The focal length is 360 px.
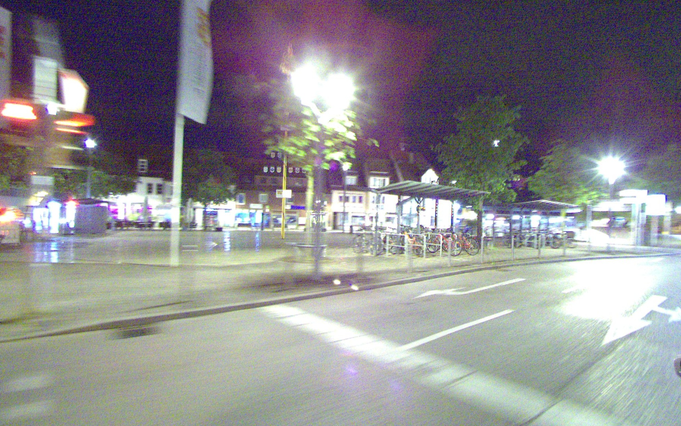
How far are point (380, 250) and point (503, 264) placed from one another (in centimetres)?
460

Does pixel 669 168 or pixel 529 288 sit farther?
pixel 669 168

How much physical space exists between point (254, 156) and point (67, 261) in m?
50.4

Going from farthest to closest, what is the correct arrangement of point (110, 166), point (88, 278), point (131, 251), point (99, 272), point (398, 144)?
point (398, 144)
point (110, 166)
point (131, 251)
point (99, 272)
point (88, 278)

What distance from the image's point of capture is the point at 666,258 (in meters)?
15.6

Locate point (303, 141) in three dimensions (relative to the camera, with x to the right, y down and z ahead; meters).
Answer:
(-1.07, -2.02, 10.54)

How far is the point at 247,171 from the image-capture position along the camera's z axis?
56.8 meters

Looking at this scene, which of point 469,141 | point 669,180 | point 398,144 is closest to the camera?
point 469,141

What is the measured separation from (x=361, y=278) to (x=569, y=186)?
2193cm

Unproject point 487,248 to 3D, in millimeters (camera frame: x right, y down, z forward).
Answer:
(6750, 1581, 16422)

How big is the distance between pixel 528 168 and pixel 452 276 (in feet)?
63.5

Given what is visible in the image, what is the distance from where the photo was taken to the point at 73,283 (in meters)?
7.26

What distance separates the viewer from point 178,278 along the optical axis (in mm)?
7820

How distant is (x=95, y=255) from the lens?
39.5 feet

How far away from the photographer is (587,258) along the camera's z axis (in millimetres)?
14902

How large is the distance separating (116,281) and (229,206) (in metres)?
48.4

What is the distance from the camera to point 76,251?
1328cm

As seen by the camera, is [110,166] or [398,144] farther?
[398,144]

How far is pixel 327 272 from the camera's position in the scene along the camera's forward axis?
906cm

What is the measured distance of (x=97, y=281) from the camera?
7461 mm

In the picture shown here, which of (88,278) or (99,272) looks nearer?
(88,278)

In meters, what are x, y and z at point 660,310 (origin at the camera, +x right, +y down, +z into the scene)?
(5.59, 1.63, 6.23)

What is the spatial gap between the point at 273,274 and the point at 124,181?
40.3 metres
